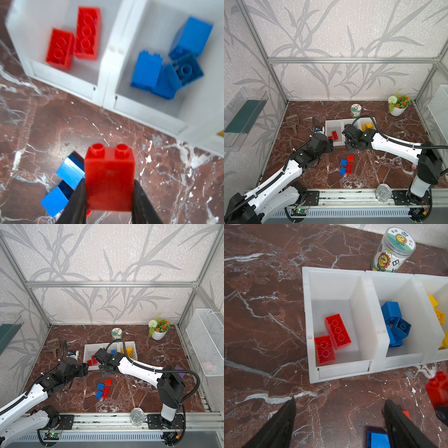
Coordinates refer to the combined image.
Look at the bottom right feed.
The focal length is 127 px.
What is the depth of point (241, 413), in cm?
19.5
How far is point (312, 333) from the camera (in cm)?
18.3
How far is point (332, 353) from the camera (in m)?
0.23
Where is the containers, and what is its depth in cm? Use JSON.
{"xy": [335, 272], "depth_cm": 23.2}
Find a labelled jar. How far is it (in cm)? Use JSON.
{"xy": [392, 249], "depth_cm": 30.0}
